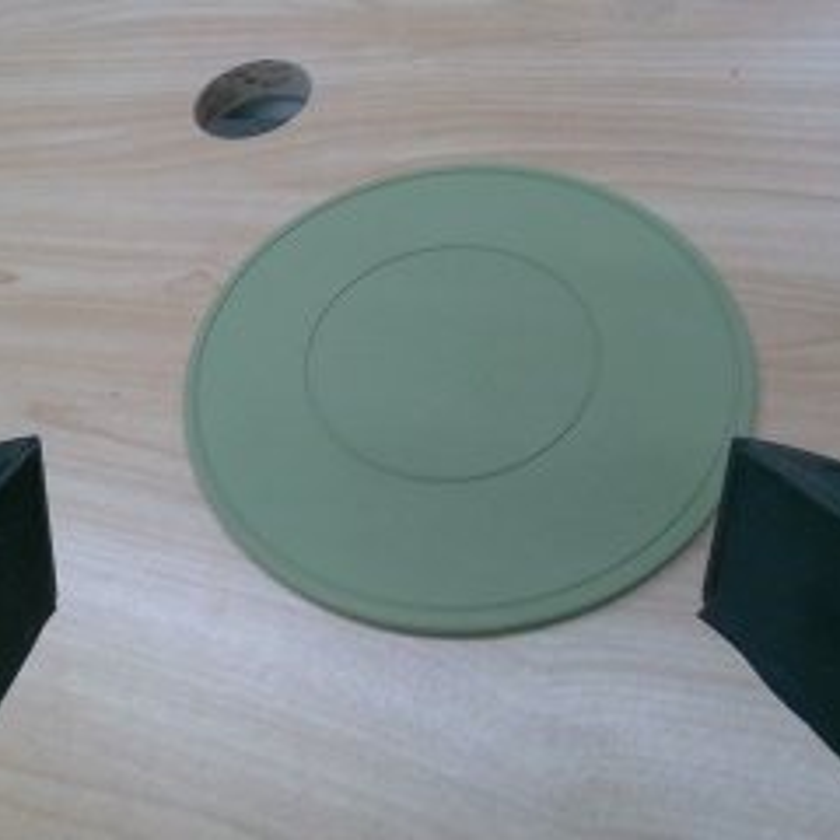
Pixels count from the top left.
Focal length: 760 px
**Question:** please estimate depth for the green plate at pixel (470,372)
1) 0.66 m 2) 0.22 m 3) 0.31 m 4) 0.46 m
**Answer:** 2

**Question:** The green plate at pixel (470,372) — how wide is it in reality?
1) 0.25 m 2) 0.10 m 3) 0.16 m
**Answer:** 3

